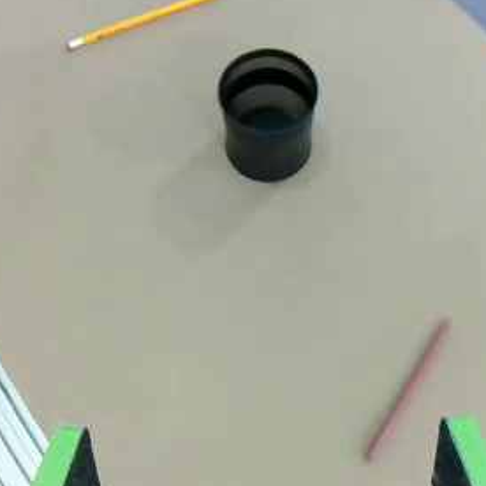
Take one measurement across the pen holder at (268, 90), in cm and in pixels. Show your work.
True size: about 11.8 cm
Edge pixels: (268, 50), (268, 180)
Size in the image = 180 - 50 = 130 px
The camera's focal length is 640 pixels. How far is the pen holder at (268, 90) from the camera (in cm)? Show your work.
Distance from the camera = focal length * true size / size in the image = 640 * 11.8 / 130 = 58.1 cm
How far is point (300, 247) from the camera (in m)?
0.575
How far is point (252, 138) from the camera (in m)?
0.520
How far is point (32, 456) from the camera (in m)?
0.654
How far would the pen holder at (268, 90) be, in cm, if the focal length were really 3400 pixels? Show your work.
Distance from the camera = focal length * true size / size in the image = 3400 * 11.8 / 130 = 308.6 cm
